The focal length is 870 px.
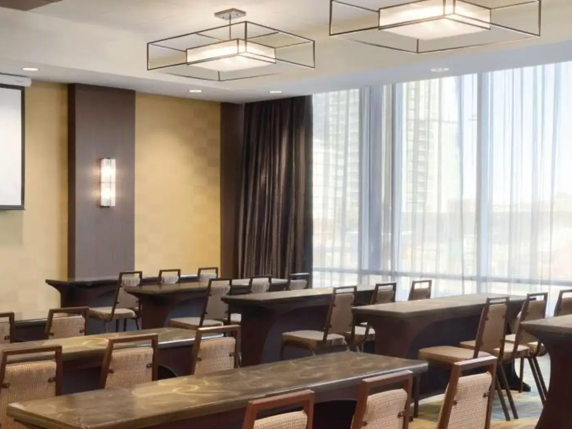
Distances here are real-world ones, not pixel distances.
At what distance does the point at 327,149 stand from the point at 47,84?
12.2 feet

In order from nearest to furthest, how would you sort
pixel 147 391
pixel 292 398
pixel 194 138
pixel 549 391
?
pixel 292 398 < pixel 147 391 < pixel 549 391 < pixel 194 138

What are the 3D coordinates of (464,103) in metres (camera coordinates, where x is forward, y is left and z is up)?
(10.24, -2.05, 1.28)

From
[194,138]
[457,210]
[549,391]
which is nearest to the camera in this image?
[549,391]

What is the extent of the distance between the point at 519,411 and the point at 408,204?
4479mm

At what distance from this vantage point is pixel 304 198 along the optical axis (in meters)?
11.6

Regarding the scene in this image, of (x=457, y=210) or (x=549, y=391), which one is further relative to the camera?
(x=457, y=210)

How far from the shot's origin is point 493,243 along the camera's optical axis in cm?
998

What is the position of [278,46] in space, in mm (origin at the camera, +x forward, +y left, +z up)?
(9789, 87, 1889)

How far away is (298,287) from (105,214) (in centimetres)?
300

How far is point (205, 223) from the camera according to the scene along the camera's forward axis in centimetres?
1235

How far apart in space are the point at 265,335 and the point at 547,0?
401 cm

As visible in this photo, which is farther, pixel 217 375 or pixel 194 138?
pixel 194 138

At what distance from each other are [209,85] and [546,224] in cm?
428

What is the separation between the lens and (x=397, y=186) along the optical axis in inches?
427

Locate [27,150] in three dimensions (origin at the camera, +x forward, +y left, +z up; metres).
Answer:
(10.32, 3.14, 0.78)

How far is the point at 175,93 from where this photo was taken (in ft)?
37.7

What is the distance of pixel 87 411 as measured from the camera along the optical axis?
276 centimetres

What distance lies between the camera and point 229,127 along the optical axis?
41.0 ft

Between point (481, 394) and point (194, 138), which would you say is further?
point (194, 138)

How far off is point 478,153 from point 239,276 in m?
3.92

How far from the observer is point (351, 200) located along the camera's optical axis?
37.3ft

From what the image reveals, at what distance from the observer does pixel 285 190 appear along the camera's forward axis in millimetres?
11795
